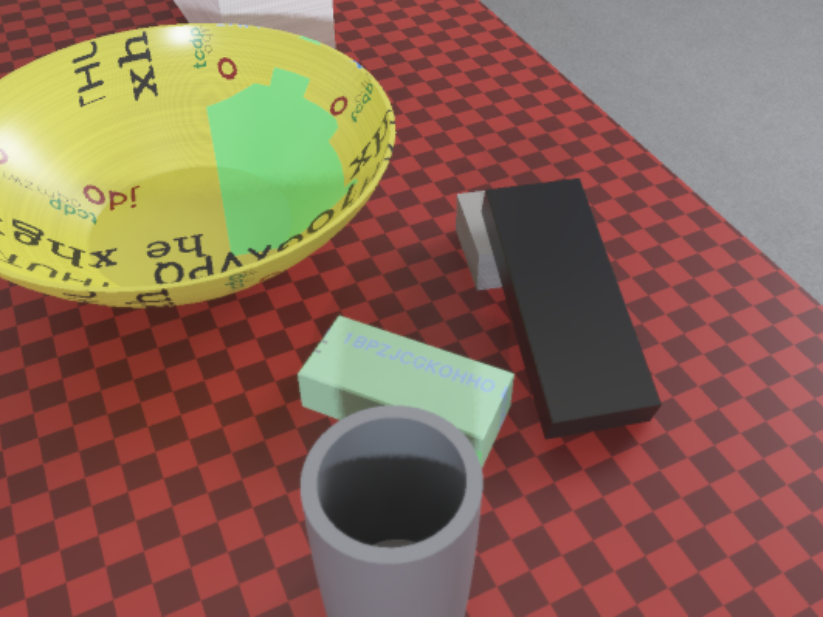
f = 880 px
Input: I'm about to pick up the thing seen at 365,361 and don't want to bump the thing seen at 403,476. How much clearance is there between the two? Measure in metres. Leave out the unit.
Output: 0.031
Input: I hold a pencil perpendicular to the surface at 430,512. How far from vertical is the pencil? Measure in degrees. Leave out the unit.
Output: 88
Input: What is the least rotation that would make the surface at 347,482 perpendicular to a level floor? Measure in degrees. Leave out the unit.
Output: 1
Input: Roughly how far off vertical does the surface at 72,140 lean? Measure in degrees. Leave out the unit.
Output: 46
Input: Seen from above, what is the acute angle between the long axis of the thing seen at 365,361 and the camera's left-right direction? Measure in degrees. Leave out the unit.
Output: 24
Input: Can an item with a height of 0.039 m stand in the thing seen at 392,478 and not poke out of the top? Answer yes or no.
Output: Yes
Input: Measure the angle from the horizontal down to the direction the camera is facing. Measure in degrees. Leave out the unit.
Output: 46
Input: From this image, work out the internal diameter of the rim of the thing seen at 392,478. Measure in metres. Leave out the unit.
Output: 0.042
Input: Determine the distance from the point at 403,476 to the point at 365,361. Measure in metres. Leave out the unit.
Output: 0.068
